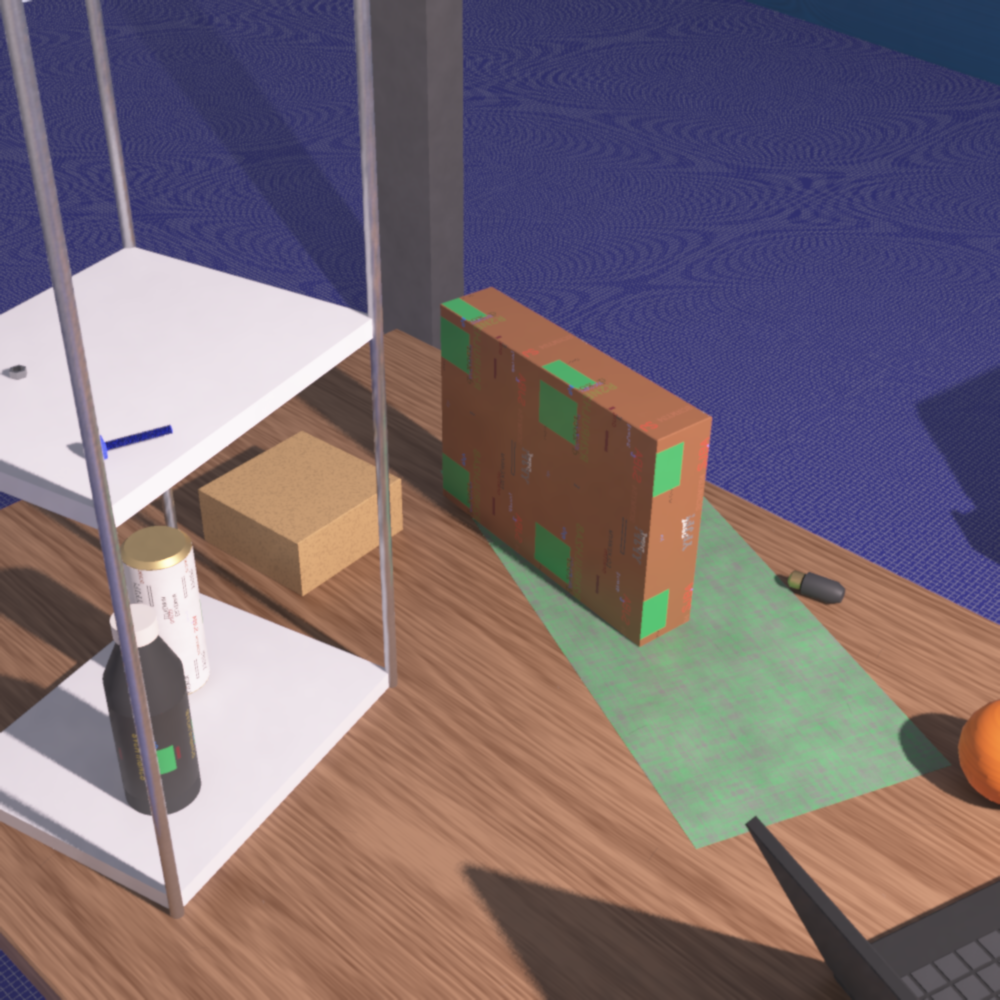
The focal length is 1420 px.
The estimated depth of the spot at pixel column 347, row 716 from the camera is 109.7 centimetres.
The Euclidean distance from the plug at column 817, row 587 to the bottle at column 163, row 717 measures 57.4 centimetres.
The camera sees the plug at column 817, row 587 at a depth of 123.1 centimetres.
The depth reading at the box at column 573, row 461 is 117.0 centimetres.
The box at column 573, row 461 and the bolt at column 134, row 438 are 44.6 centimetres apart.
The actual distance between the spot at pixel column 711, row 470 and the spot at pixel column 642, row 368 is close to 41.0 centimetres.
